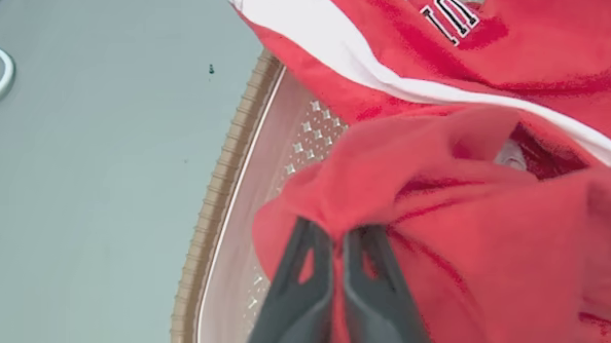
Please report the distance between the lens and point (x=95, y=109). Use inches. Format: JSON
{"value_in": 18.6}
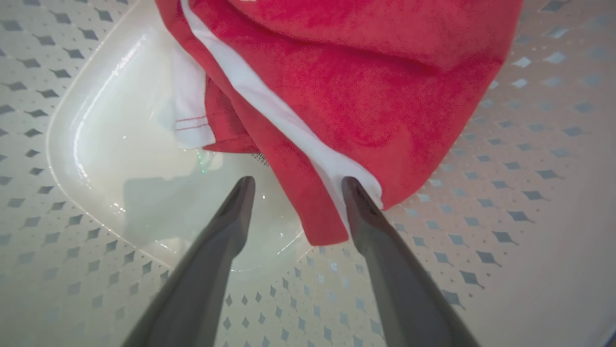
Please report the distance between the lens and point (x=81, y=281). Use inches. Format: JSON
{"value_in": 4.4}
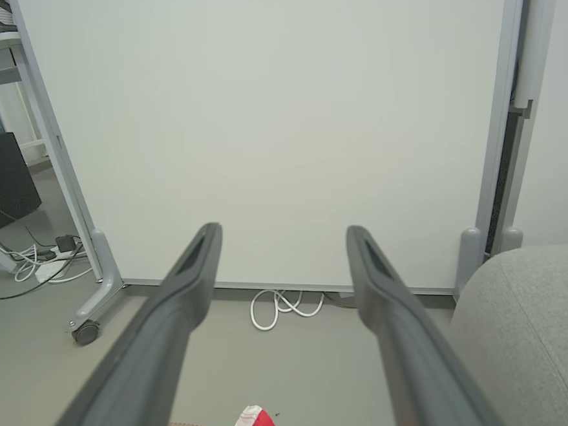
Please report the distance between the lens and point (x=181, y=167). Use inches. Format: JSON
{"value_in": 29.4}
